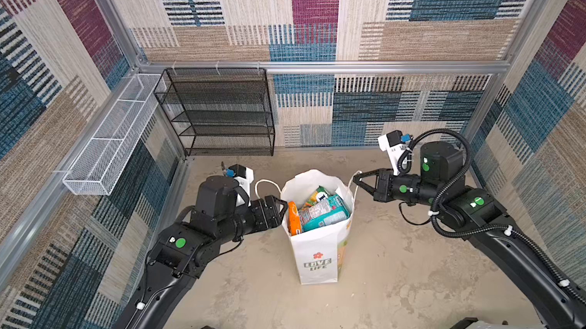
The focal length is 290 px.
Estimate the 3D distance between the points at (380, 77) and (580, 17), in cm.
52.8
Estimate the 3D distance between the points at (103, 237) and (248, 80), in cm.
64.9
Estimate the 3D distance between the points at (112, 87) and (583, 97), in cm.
125.3
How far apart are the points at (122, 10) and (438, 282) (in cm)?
121.5
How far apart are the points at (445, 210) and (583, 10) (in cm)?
67.0
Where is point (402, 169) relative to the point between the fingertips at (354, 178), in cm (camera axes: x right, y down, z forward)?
8.5, -1.8, -8.2
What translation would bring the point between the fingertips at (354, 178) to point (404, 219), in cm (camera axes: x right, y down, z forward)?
9.6, 8.6, -6.6
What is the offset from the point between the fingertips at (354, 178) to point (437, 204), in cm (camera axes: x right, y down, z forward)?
12.2, 4.5, -16.7
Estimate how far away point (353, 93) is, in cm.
109.5
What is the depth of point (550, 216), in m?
0.833
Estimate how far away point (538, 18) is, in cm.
86.0
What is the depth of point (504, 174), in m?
1.037
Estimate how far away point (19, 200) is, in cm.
56.5
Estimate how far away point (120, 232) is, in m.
0.864
